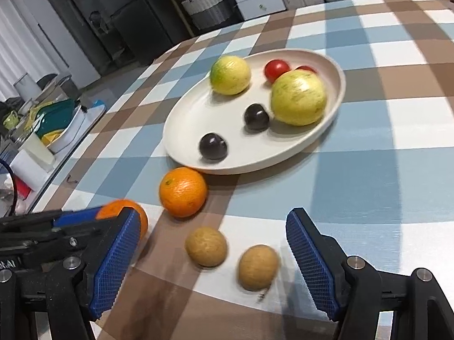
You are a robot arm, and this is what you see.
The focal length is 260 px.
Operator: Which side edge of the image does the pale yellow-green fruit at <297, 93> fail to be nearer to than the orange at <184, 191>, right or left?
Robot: left
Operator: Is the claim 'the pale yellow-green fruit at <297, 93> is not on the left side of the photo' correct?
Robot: yes
